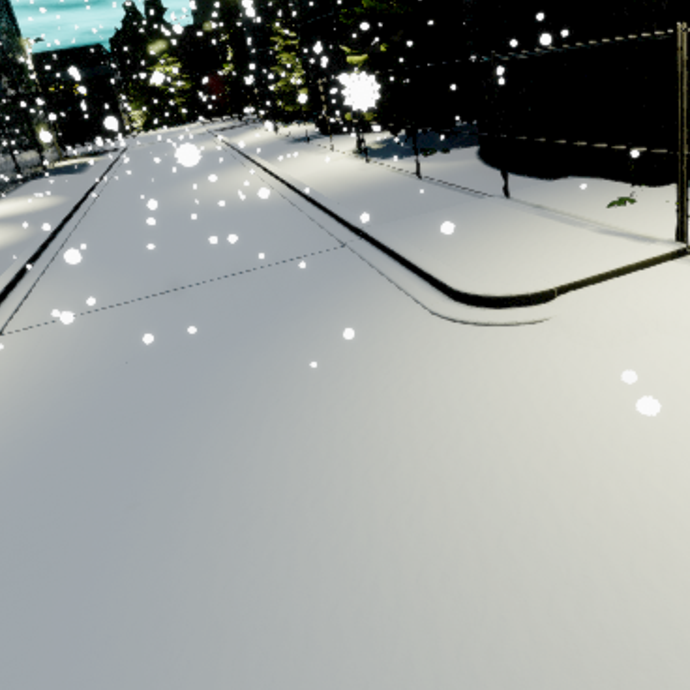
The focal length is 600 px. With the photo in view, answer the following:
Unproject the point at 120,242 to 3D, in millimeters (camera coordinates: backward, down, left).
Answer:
(-16890, -2913, 6116)

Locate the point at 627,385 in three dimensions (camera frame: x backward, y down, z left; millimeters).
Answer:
(-5893, 385, -2846)

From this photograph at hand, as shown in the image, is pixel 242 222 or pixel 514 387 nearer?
pixel 514 387

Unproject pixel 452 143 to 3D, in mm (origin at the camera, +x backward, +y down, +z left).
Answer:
(-22160, -7832, -4203)

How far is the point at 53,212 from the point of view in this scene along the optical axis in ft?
85.9

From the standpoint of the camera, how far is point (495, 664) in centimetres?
370

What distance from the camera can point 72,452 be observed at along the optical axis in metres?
7.00

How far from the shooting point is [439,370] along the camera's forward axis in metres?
6.94

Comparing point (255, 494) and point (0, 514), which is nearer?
point (255, 494)

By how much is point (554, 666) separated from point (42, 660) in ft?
11.1

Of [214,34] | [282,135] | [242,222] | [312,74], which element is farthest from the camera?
[214,34]

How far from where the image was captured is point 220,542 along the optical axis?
519cm

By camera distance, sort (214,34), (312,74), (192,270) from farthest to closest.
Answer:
(214,34)
(312,74)
(192,270)

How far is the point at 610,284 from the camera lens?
7851 mm

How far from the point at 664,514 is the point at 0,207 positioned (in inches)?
1250

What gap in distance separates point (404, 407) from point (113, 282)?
905 centimetres

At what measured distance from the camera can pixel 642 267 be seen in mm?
8043

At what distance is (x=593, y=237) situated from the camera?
362 inches

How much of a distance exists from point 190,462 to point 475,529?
9.96 ft

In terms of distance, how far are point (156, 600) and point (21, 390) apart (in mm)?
5281

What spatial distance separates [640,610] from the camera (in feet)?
12.4

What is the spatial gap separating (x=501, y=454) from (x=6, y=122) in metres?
42.5

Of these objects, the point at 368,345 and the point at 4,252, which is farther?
the point at 4,252
